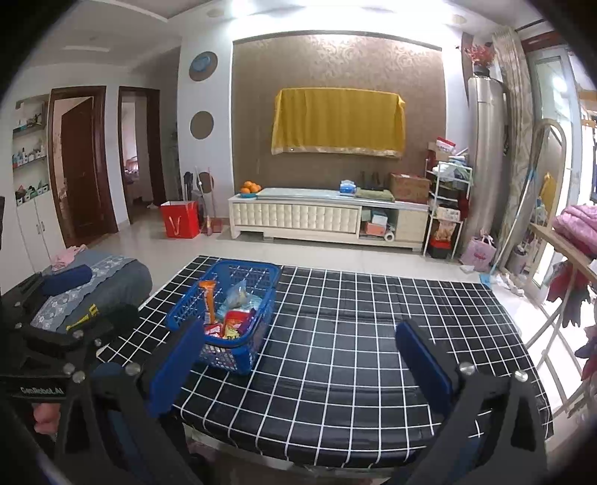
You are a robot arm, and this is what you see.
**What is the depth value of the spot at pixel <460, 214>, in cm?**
It's roughly 155 centimetres from the lens.

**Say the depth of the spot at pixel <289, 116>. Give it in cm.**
Estimated at 178 centimetres.

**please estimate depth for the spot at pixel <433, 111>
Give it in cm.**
154 centimetres from the camera.

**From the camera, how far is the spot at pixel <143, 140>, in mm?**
2897 millimetres or so.

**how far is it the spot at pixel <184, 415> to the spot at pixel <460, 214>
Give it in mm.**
About 2099 millimetres, straight-line.

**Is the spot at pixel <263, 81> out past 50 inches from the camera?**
yes

